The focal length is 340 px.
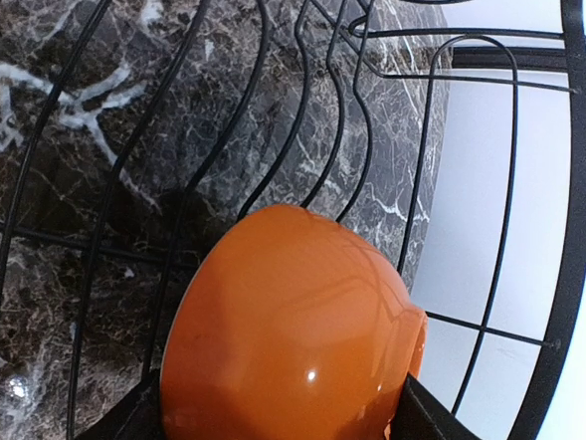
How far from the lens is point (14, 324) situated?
82mm

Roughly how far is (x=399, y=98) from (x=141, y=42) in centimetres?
24.4

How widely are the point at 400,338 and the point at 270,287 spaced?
39 millimetres

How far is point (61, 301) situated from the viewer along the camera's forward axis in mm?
95

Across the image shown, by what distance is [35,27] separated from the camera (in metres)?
0.073

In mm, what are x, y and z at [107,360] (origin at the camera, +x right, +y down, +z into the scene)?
(-71, 55, 111)

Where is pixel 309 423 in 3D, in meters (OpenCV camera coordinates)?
(0.004, 0.047, 0.069)

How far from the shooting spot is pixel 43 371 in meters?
0.090

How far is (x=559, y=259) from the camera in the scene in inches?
14.19

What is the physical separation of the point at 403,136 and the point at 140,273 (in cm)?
26.6

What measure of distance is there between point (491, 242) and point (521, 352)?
159 mm

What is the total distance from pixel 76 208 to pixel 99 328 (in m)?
0.045

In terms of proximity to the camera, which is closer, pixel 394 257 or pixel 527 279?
pixel 394 257

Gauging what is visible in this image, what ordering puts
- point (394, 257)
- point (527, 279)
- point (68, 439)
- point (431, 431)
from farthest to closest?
point (527, 279) → point (394, 257) → point (68, 439) → point (431, 431)

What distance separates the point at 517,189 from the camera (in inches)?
16.53

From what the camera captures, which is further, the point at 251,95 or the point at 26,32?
the point at 251,95

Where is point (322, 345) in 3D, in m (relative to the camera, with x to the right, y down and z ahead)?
(0.007, 0.029, 0.074)

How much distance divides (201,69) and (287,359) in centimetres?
11.4

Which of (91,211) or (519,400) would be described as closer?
(91,211)

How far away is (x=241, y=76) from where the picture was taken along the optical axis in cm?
14.4

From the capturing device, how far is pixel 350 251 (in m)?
0.094

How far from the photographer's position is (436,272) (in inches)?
18.06

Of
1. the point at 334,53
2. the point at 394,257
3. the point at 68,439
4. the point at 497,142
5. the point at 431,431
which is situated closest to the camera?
the point at 431,431
